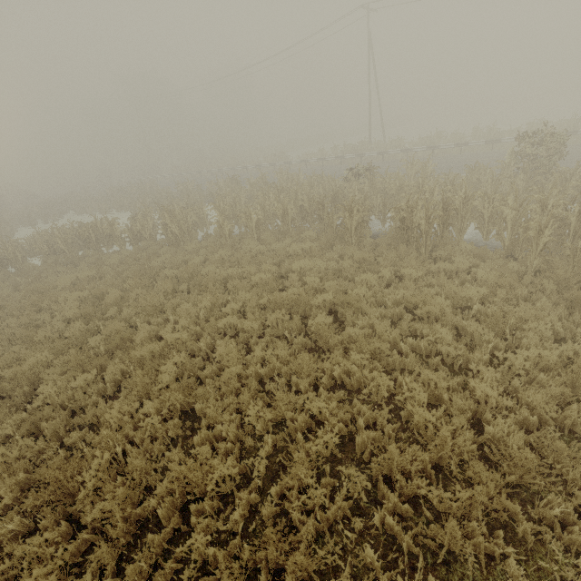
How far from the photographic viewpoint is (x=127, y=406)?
5789mm

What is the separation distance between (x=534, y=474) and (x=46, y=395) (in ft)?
29.0

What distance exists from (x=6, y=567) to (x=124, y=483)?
4.54 ft

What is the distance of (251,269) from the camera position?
985 centimetres

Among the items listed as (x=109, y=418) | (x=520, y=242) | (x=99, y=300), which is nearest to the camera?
(x=109, y=418)

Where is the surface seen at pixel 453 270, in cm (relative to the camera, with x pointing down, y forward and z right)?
(-56, 799, 448)

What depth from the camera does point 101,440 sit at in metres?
5.22

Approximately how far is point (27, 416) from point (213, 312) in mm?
4456

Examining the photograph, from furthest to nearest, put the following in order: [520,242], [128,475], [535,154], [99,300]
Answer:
[535,154], [99,300], [520,242], [128,475]

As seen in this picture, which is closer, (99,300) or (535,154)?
(99,300)

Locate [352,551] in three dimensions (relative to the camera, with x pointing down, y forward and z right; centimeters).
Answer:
(317, 353, 75)

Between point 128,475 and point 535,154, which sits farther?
point 535,154

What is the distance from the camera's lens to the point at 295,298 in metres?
7.91

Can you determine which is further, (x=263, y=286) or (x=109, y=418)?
(x=263, y=286)

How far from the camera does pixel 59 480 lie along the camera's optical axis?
4527 millimetres

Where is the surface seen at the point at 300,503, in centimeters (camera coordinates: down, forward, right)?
(275, 375, 12)

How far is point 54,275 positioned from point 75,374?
923 cm

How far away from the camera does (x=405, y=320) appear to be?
6.90 meters
